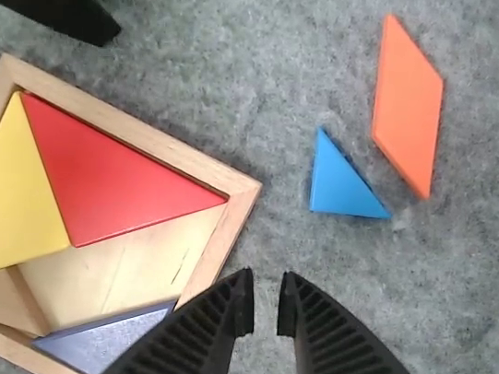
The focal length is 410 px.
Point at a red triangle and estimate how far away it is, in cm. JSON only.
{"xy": [110, 181], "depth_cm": 17.2}
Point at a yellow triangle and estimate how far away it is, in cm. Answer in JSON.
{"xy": [12, 201], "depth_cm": 17.3}
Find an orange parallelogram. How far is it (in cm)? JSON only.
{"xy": [406, 102], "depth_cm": 16.6}
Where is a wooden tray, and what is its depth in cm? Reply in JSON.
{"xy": [147, 141], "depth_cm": 17.1}
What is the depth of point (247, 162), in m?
0.179
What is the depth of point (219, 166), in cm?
17.2
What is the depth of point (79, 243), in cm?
17.5
